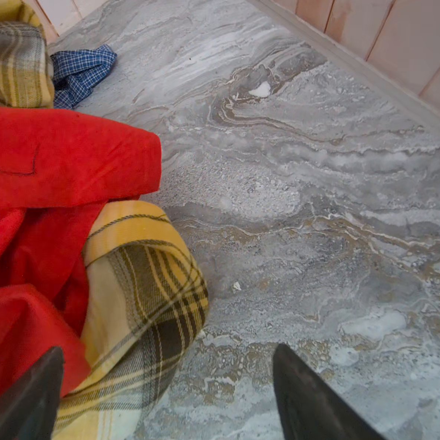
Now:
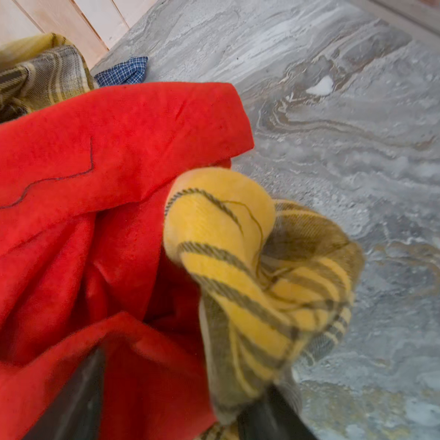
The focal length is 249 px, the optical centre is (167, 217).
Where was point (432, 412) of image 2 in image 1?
[349, 353]
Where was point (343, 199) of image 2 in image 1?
[279, 183]
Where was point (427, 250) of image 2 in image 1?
[342, 223]
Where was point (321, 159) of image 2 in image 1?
[262, 149]
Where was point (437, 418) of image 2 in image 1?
[352, 358]
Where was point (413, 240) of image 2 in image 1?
[332, 215]
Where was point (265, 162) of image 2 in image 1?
[214, 151]
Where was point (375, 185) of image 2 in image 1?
[304, 172]
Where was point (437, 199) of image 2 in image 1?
[347, 183]
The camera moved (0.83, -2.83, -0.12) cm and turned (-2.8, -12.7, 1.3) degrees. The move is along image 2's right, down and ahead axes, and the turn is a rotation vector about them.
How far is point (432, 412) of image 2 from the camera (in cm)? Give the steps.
Same point in image 1: (349, 353)
Lens distortion: small, but non-square pixels can throw off triangulation
Depth ≈ 14.3 cm
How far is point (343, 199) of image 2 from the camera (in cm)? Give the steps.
Same point in image 1: (279, 183)
Lens distortion: small
With the camera's turn undone = (279, 183) rotated by (2.8, 12.7, -1.3) degrees = (354, 161)
Parallax in y = 161 - 199 = -38 px
Pixels from centre = 161 - 217 = -56 px
Depth = (focal length · move down - pixels from centre · move ahead) / parallax = (249 · (-2.83) - (-56) · (-0.12)) / (-38) = (-704.67 - 6.72) / (-38) = -711.39 / (-38) = 18.7 cm
